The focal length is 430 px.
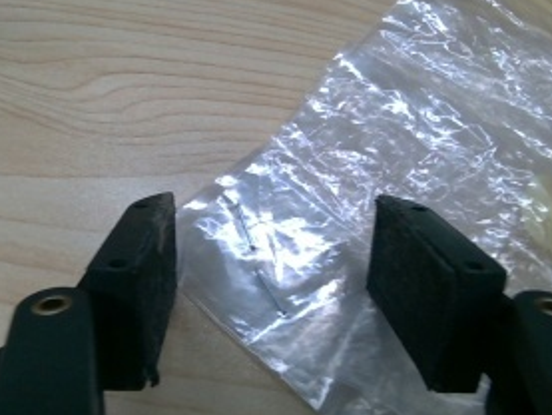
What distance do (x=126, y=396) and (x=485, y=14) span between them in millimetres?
165

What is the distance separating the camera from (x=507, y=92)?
138 mm

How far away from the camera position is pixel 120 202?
115 millimetres

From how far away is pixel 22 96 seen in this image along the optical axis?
12.8cm

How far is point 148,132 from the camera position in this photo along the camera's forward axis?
12.6 centimetres

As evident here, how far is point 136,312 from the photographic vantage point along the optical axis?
0.215 ft

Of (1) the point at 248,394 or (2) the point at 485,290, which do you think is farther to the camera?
(1) the point at 248,394

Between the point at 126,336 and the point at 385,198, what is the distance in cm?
5.9

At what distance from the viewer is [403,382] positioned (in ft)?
0.319

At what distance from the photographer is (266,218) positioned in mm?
114

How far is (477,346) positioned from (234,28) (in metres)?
0.122

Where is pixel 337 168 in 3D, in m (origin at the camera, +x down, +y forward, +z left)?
(-0.011, 0.122, -0.017)

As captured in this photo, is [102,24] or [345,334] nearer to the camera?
[345,334]

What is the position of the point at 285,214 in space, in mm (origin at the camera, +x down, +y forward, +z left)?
(2, 114, -2)

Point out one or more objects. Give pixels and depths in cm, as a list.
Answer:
- plastic bag [415, 176]: 11.9 cm

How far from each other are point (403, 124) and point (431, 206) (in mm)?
28

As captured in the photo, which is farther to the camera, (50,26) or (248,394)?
(50,26)

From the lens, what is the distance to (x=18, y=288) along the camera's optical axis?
0.334ft
